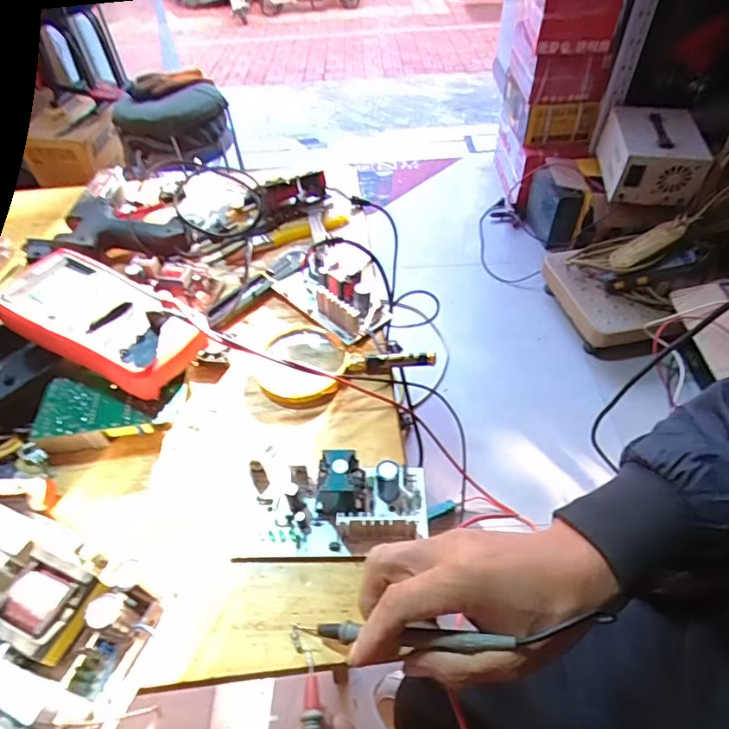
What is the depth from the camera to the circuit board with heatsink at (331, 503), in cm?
36.3
